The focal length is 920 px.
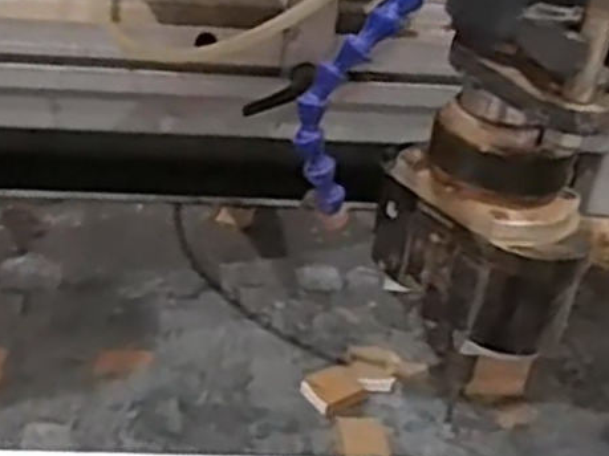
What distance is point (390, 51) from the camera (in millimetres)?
878

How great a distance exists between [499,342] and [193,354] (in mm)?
265

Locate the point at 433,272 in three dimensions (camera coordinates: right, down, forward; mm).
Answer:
(78, 27, 583)

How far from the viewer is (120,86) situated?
0.84 m

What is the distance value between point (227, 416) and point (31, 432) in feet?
0.46

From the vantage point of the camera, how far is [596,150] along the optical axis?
97.3cm

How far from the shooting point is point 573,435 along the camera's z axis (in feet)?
2.33

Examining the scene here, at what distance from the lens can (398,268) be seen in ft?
1.99

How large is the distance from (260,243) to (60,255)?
195 millimetres

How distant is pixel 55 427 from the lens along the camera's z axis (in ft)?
2.11

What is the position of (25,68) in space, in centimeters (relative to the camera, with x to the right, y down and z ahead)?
(-25.8, -14.8, 82.6)

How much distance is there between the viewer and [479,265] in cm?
54.8

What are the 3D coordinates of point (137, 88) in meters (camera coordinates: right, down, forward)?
(-0.156, -0.130, 0.841)

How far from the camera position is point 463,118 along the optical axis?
21.04 inches

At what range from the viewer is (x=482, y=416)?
28.13 inches
